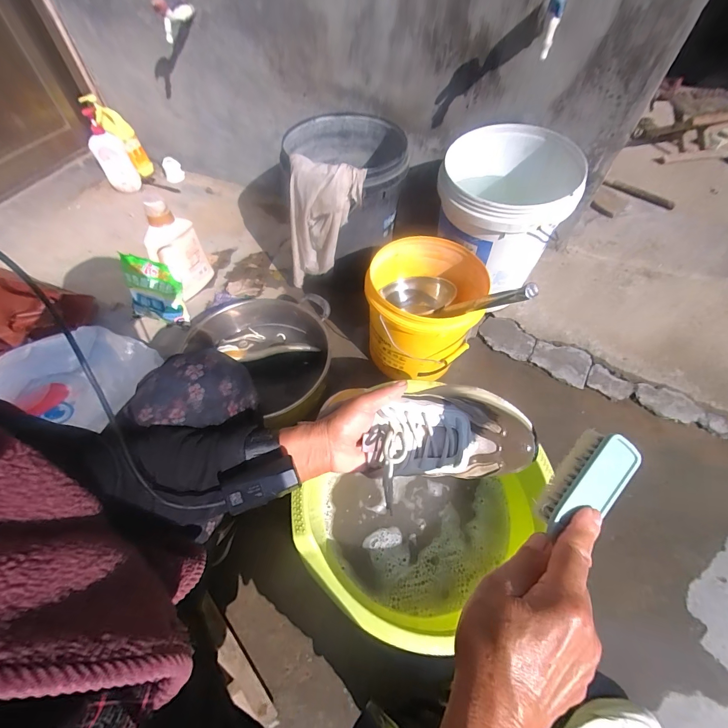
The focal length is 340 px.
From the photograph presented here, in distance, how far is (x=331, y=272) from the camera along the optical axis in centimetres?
101.6

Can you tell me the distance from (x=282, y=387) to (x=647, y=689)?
865 millimetres

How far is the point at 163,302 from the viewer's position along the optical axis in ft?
2.96

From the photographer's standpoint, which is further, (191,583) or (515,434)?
(515,434)

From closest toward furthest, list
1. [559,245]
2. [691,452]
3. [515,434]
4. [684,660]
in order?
1. [515,434]
2. [684,660]
3. [691,452]
4. [559,245]

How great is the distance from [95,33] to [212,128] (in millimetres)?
420

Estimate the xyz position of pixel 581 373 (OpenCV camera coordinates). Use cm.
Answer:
(58.2, 2.6, 91.5)

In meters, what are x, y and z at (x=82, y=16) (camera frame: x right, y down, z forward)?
(-0.896, -1.105, 1.088)

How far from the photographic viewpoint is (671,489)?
0.76 metres

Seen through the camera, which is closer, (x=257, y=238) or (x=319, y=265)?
(x=319, y=265)

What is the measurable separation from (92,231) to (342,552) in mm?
1336

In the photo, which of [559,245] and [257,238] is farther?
[257,238]

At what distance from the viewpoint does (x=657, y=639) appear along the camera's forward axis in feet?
2.00

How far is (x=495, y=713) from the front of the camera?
18.4 centimetres

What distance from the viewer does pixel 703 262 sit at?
1.06 m

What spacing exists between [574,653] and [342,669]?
0.51 meters

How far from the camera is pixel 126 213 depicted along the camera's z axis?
1.25 metres

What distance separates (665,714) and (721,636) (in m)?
0.18

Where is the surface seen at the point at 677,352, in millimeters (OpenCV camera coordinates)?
(849, -30, 927)

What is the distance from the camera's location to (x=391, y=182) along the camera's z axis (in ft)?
2.65

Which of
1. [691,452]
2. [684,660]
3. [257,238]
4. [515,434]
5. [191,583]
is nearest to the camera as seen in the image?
[191,583]

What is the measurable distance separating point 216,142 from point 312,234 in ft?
2.56

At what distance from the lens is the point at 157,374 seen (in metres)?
0.39
